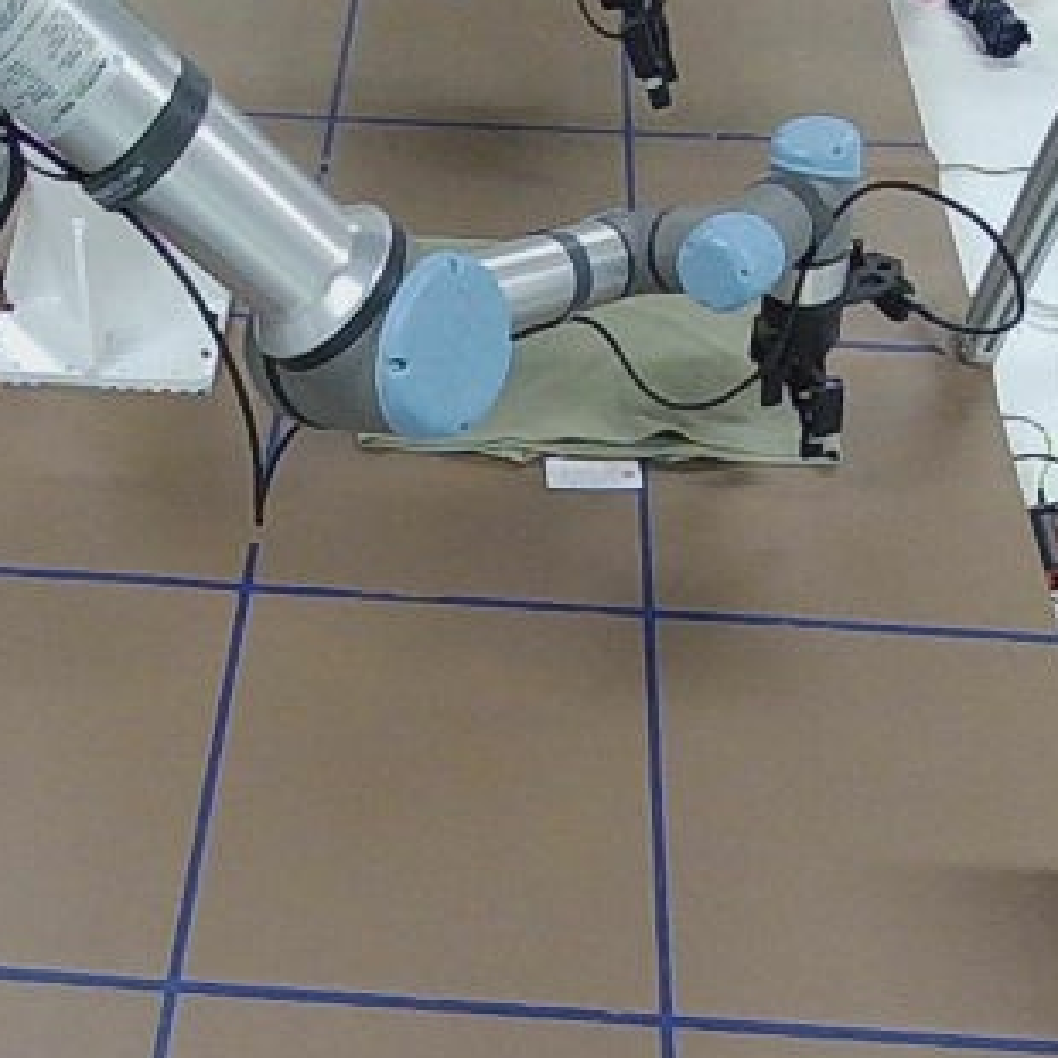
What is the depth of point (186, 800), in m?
1.12
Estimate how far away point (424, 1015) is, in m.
1.01
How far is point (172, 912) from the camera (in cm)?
105.7
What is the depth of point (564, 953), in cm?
103.8
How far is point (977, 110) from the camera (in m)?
1.91
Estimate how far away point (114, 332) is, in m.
1.43
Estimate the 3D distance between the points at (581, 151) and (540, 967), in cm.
112.5
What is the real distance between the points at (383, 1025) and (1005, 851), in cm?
55.6
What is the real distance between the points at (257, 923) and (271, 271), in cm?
55.3
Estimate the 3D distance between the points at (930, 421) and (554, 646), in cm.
52.7
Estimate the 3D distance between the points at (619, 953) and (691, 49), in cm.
137.2
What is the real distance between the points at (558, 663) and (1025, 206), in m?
0.68
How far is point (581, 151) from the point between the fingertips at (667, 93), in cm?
22.7
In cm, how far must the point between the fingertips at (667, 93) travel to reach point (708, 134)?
25.3
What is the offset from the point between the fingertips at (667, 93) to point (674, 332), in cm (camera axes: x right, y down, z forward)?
0.8, 27.7, -0.2
